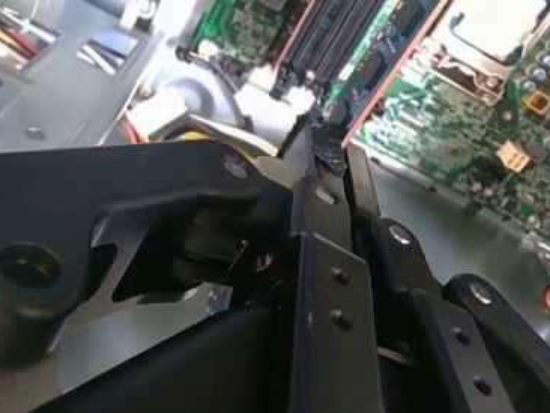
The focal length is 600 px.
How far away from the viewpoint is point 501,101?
0.294m

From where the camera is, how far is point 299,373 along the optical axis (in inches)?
2.76

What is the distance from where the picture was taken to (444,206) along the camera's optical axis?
32.4 centimetres

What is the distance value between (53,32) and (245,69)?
9.0 centimetres

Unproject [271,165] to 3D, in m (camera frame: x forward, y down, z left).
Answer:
(0.131, -0.009, 0.001)

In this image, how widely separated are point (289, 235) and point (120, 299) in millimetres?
31

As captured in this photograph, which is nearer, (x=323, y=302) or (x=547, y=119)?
(x=323, y=302)

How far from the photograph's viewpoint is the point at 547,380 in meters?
0.096

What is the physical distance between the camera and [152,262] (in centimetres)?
10.6

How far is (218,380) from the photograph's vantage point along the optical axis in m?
0.074

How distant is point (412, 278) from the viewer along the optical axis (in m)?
0.110

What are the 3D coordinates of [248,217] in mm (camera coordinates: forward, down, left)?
(110, 2, 5)

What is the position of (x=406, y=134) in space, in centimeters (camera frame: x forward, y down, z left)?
(30.6, -3.8, -6.9)

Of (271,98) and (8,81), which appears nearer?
(8,81)

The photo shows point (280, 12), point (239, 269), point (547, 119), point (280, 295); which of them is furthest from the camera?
point (547, 119)

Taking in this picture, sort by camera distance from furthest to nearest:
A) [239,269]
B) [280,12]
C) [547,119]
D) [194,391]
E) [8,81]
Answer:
[547,119] > [280,12] > [8,81] > [239,269] > [194,391]

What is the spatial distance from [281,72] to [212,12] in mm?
42

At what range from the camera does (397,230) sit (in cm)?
12.6

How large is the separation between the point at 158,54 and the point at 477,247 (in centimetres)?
18.6

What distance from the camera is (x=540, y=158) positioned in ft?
1.002

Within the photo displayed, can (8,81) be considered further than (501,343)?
Yes

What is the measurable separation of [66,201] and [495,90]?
0.254 metres

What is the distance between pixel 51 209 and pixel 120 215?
11 millimetres
